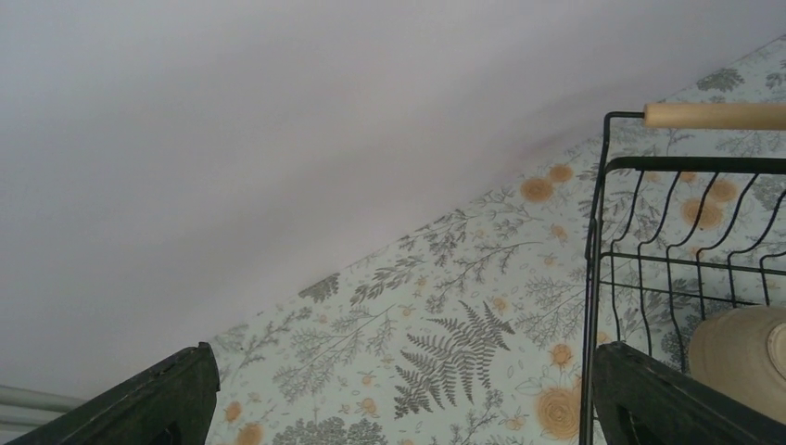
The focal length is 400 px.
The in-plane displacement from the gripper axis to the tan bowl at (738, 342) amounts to 26.9cm right and 14.9cm down.
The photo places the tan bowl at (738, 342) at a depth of 31.6cm.
